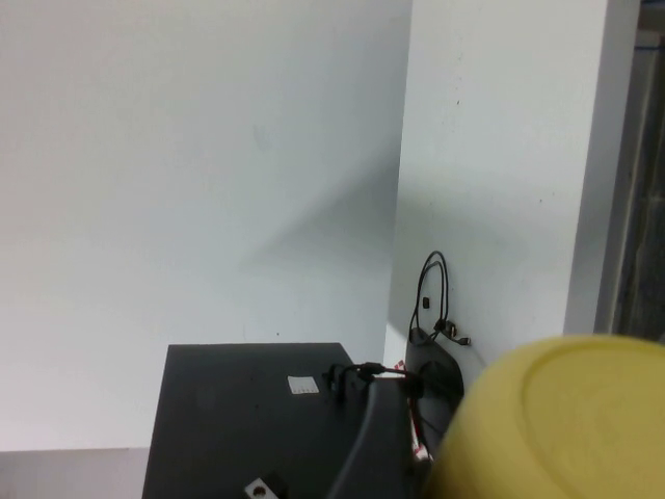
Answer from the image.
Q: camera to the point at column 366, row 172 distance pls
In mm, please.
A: In this image, the depth of the point at column 366, row 172 is roughly 1146 millimeters.
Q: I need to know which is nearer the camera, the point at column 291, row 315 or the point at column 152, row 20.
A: Of the point at column 152, row 20 and the point at column 291, row 315, the one nearer the lens is the point at column 152, row 20.
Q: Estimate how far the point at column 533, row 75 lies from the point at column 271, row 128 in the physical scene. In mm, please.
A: The distance separating the point at column 271, row 128 and the point at column 533, row 75 is roughly 490 millimeters.
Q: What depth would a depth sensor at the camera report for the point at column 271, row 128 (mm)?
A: The camera is separated from the point at column 271, row 128 by 1076 millimeters.
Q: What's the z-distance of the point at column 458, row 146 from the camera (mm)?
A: The range from the camera to the point at column 458, row 146 is 912 millimeters.
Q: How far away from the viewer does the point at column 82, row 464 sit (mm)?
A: The camera is separated from the point at column 82, row 464 by 1155 millimeters.
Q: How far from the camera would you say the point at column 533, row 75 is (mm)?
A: The point at column 533, row 75 lies at roughly 710 millimeters from the camera.
